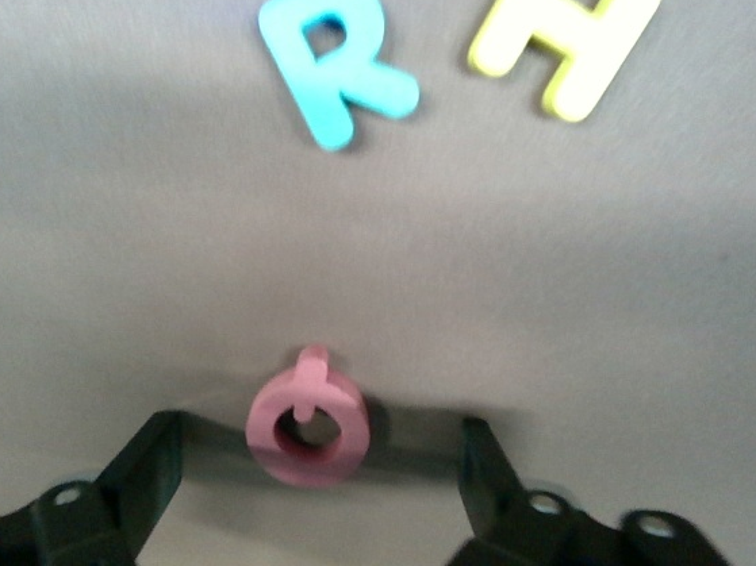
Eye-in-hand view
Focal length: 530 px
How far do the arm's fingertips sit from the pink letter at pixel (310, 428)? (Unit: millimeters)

The pink letter at pixel (310, 428) is 24 millimeters away.

